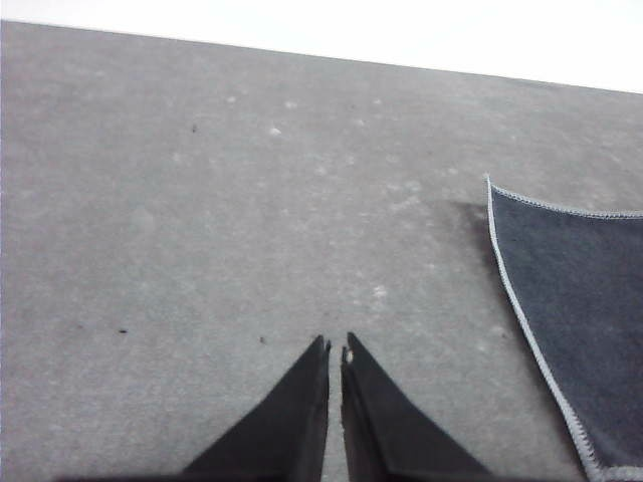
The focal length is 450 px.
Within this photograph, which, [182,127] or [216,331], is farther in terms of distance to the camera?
[182,127]

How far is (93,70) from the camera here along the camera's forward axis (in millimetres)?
515

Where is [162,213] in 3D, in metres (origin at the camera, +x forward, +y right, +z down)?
(0.331, -0.125, -0.019)

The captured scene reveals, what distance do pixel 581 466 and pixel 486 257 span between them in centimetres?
15.9

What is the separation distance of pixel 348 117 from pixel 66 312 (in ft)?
1.190

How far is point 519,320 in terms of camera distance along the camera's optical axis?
11.41 inches

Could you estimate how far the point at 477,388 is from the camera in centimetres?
25.2

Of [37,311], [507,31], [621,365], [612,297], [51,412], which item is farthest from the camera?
[507,31]

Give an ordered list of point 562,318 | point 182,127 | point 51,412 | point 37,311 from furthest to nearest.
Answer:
point 182,127
point 562,318
point 37,311
point 51,412

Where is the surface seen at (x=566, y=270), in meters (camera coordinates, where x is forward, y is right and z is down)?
(0.348, 0.176, 0.023)

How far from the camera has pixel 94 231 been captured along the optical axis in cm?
30.5

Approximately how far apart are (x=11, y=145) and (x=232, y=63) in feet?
1.012

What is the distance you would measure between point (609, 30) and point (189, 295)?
0.766 m

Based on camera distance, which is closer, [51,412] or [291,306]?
[51,412]

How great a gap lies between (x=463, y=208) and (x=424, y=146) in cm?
11.9

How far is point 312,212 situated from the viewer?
36.2cm

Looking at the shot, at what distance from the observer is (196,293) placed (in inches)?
10.83

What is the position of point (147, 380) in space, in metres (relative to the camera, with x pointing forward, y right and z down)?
(0.226, -0.092, 0.069)

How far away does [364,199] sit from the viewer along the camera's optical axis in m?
0.389

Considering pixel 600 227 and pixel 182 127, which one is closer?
pixel 600 227

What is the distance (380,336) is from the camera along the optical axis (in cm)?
27.0

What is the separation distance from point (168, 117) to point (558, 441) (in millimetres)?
417

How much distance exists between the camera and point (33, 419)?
0.202 meters
